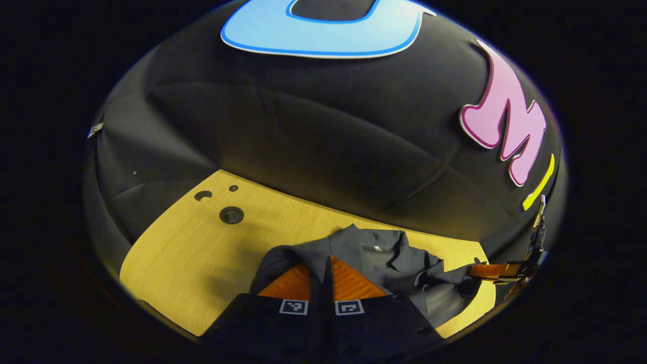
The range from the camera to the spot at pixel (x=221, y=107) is 21.9 cm.
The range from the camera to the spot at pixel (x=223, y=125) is 25.0 cm.
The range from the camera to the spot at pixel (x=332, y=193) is 34.7 cm.
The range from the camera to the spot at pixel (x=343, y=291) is 8.2 cm.
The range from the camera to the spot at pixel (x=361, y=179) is 29.5 cm.
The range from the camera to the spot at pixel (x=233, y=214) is 31.2 cm.
